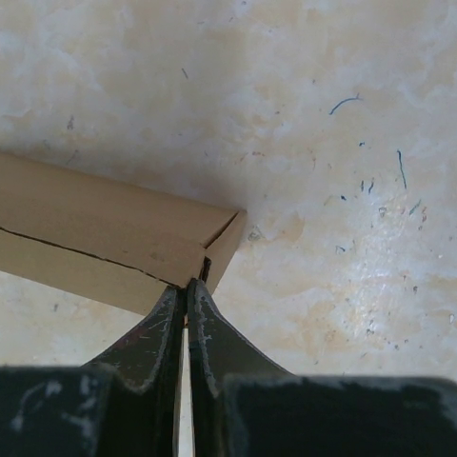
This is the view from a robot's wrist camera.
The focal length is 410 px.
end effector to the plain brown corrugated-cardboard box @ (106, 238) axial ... 1.9 cm
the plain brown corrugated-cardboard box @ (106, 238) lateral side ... Left
